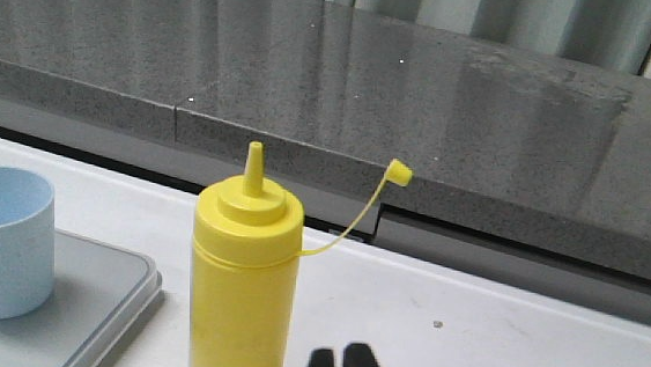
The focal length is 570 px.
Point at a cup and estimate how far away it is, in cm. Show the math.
Position in the image: (13, 198)
Endpoints: (13, 168), (13, 316)
Size in the image = 316 − 168 = 148 px
Real size ≈ 9.9 cm
Depth = focal length × real size / size in the image = 570 × 9.9 / 148 = 38.1 cm
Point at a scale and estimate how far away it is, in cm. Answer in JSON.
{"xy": [34, 358], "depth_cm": 36.3}
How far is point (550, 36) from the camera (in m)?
1.04
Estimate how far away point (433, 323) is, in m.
0.51
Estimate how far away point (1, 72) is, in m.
0.60
